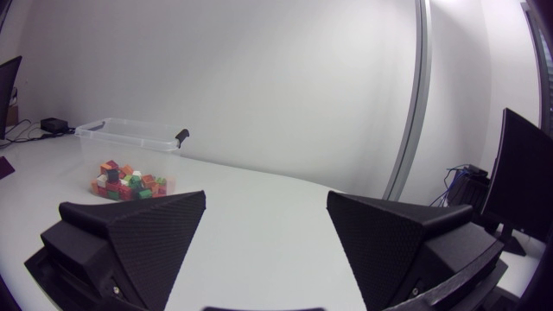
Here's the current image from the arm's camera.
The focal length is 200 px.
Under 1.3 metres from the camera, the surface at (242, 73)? Yes.
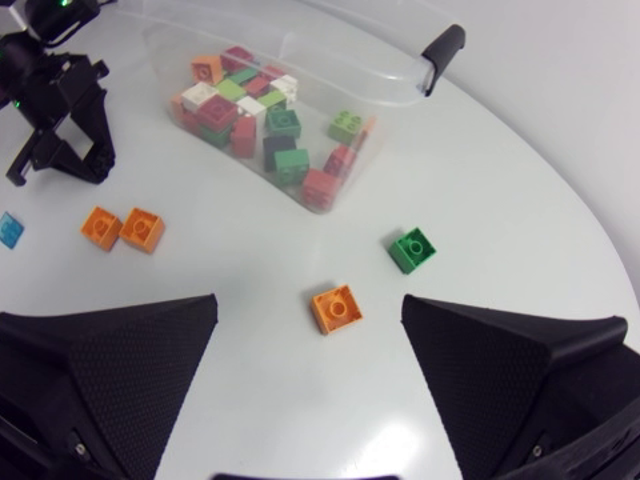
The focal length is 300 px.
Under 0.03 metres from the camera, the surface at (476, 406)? No.
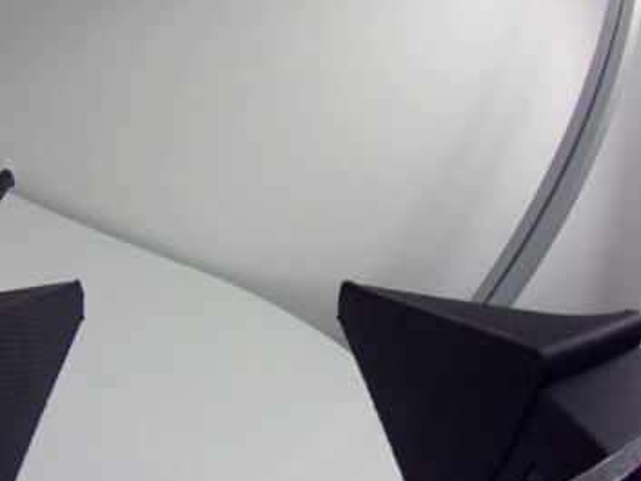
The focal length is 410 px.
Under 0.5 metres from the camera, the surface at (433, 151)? No.
